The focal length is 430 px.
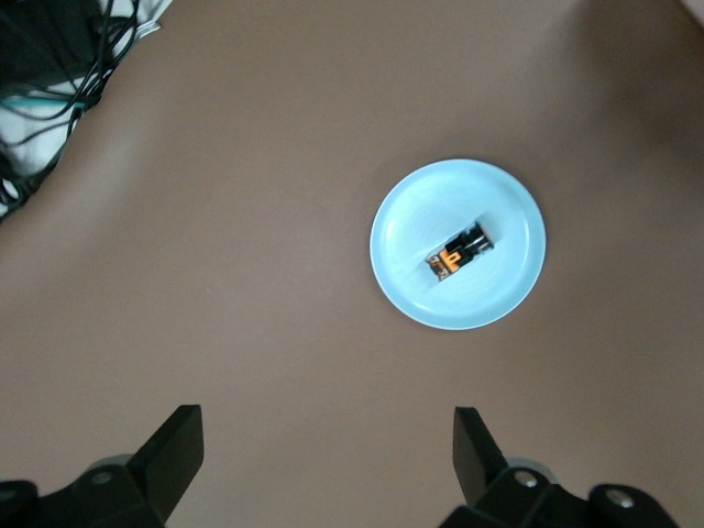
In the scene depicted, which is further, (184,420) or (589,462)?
(589,462)

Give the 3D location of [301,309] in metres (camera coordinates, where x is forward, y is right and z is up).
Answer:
(0.524, -0.066, -0.050)

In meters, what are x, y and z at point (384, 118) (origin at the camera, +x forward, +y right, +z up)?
(0.467, 0.032, 0.165)

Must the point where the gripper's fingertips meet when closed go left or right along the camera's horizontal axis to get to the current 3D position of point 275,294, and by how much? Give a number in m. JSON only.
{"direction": "left", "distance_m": 0.088}

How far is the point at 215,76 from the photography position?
1.600ft

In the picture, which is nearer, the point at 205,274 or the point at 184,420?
the point at 184,420

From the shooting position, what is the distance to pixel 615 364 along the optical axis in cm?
47.6

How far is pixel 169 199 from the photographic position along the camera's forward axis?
1.722 feet

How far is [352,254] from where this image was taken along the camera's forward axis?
50.2 cm

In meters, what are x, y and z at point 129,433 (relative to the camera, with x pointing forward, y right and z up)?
(0.602, -0.322, -0.235)

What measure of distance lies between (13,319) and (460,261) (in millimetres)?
617

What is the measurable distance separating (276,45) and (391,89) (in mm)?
137

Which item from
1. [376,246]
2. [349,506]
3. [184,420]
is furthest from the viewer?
[349,506]

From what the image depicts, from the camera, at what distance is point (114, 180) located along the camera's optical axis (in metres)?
0.532

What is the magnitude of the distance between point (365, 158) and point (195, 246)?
23.8 cm

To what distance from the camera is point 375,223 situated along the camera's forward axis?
0.474 metres

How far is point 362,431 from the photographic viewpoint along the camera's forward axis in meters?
0.542

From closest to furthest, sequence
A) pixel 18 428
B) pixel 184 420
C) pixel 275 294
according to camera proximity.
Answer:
pixel 184 420 → pixel 275 294 → pixel 18 428

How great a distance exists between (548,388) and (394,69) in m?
0.400

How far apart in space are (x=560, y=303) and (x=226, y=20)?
19.30 inches

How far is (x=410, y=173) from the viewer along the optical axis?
0.458 metres

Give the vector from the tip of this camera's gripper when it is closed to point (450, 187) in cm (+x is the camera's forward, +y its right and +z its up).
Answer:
(29.7, 11.3, 15.0)

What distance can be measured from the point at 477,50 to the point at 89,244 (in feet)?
1.731

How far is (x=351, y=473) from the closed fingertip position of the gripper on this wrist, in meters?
0.443

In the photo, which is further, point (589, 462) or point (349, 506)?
point (349, 506)

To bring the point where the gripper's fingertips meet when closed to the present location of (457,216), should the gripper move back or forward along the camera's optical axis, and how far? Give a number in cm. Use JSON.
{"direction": "forward", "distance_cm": 30.3}

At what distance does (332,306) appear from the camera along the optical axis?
51.7 cm
